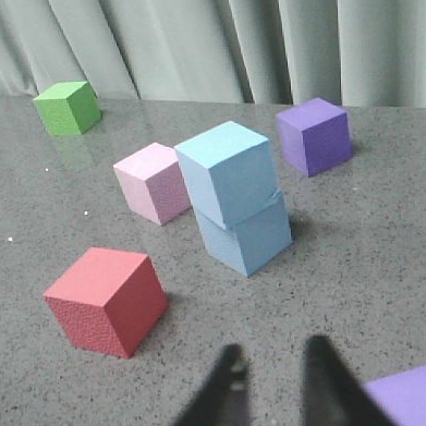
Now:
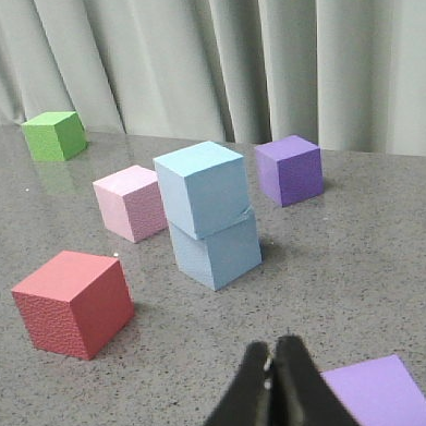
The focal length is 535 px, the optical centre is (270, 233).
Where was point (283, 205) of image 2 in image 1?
[310, 175]
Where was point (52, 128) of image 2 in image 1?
[65, 101]
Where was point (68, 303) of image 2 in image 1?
[101, 307]
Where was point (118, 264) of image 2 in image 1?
[147, 260]
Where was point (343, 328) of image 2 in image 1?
[383, 314]
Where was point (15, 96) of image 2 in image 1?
[24, 65]
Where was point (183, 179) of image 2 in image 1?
[207, 170]
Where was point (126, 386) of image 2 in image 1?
[168, 385]
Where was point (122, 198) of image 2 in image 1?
[145, 182]
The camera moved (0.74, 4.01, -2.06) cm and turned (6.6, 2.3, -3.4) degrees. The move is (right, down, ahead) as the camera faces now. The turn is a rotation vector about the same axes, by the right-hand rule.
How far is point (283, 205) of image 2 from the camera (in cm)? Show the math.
Match in image 1: (310, 175)
Lens distortion: small
Corrected for the turn = (310, 175) rotated by (-6.6, -2.3, 3.4) degrees = (290, 239)
Disparity in y = 239 - 205 = 34 px
Pixels from centre = 239 - 233 = 6 px
Depth = (focal length · move down - pixels from centre · move ahead) / disparity = (535 · 4.01 - 6 · (-2.06)) / 34 = (2145.35 - (-12.36)) / 34 = 2157.71 / 34 = 63.5 cm
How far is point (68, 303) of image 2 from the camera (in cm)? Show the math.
Match in image 1: (101, 307)
Lens distortion: small
Corrected for the turn = (101, 307) rotated by (-6.6, -2.3, 3.4) degrees = (67, 361)
Disparity in y = 361 - 303 = 58 px
Pixels from centre = 361 - 233 = 128 px
Depth = (focal length · move down - pixels from centre · move ahead) / disparity = (535 · 4.01 - 128 · (-2.06)) / 58 = (2145.35 - (-263.68)) / 58 = 2409.03 / 58 = 41.5 cm
